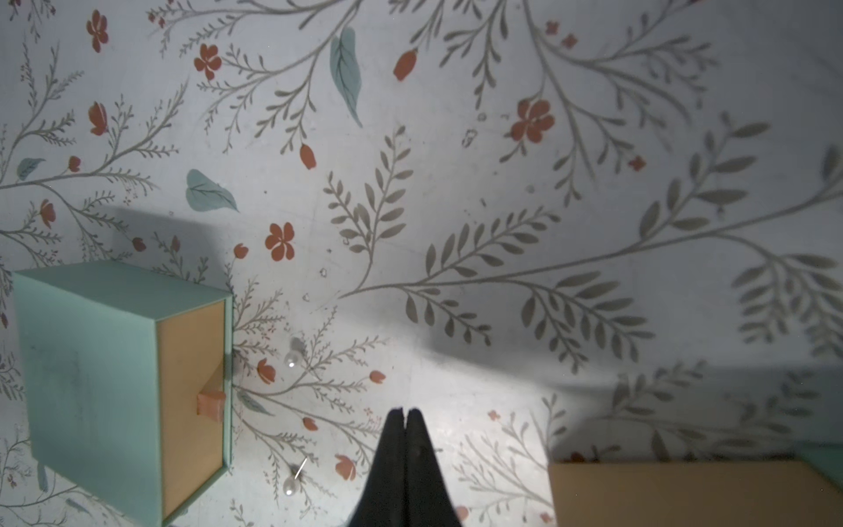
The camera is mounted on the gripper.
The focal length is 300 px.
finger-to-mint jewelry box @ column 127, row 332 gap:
11 cm
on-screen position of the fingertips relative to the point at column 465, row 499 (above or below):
above
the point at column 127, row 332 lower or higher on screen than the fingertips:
higher
